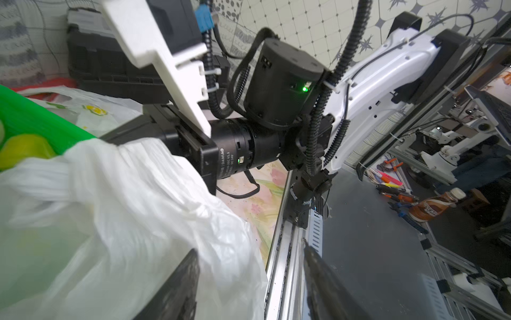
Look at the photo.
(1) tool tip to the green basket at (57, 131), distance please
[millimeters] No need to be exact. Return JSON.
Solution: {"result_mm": 444}
